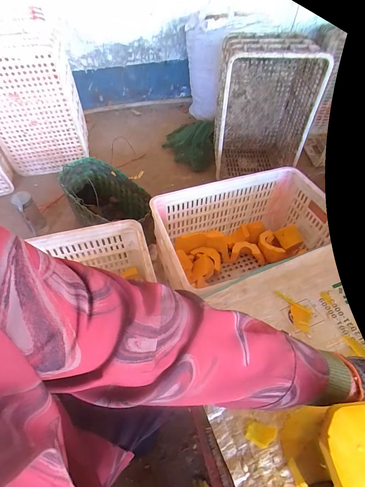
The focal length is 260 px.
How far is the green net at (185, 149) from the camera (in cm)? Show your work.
Endpoints: (162, 145), (213, 145)
Actual size ≈ 28.6 cm
Size in pixels = 213 − 162 = 51 px
Depth = focal length × actual size ÷ size in pixels = 260 × 28.6 ÷ 51 = 145.8 cm
